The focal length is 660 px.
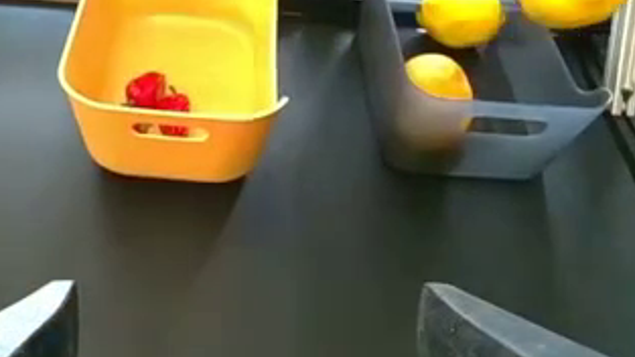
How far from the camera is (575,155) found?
0.535 m

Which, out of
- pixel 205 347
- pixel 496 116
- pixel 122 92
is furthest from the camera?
pixel 122 92

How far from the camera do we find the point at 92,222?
1.338ft

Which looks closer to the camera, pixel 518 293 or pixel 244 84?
pixel 518 293

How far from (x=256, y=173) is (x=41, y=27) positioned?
0.229 meters

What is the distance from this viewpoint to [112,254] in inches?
15.58

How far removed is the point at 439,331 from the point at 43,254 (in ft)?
1.111

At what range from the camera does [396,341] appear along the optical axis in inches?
15.74

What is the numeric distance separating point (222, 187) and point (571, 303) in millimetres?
233

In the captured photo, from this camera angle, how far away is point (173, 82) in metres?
0.497

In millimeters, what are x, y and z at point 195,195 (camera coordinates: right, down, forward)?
(-83, 12, 439)

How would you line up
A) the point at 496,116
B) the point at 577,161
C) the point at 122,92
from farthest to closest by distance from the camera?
the point at 577,161, the point at 122,92, the point at 496,116

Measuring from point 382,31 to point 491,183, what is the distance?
134 mm

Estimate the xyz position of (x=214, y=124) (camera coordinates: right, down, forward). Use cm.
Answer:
(-6.3, -3.2, 38.7)

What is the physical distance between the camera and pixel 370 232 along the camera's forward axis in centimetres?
44.9

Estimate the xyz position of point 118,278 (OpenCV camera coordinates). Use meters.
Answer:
(-0.122, 0.061, 0.386)

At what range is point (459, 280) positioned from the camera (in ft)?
1.438

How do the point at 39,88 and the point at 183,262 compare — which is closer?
the point at 183,262

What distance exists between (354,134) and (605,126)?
205 mm

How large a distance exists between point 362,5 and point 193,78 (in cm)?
16.8

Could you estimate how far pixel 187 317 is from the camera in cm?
38.0

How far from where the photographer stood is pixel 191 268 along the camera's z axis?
0.401 metres

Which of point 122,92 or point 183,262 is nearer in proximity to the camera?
point 183,262
